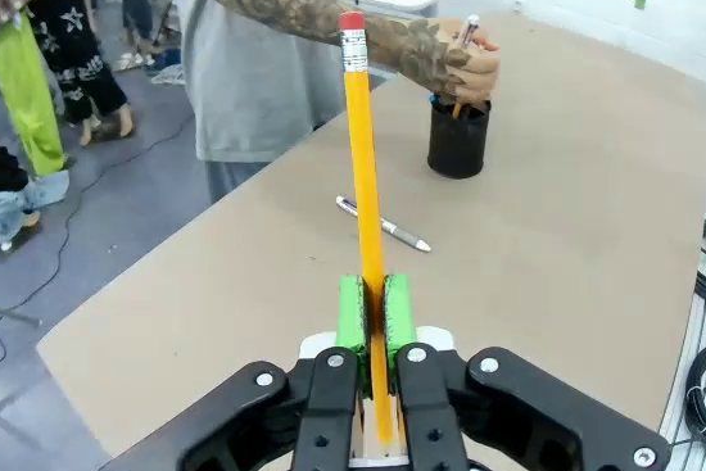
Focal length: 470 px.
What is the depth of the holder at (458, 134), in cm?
62.7
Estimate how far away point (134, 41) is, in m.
2.989
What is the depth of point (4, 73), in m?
1.616
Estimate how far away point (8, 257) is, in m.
1.712
